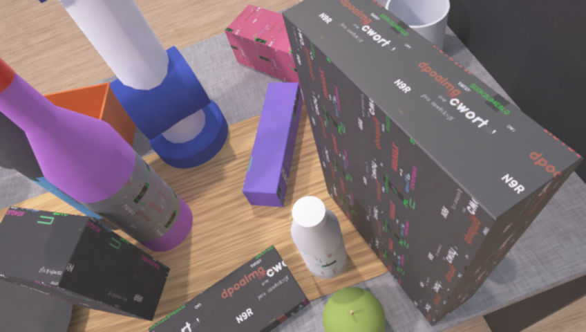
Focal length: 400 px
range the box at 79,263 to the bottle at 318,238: 8.6 inches
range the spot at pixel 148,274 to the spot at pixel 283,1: 61.5 inches
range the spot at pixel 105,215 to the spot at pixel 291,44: 10.7 inches
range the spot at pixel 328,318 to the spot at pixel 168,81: 12.8 inches
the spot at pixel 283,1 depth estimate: 69.8 inches
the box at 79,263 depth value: 14.3 inches
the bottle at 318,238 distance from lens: 14.8 inches
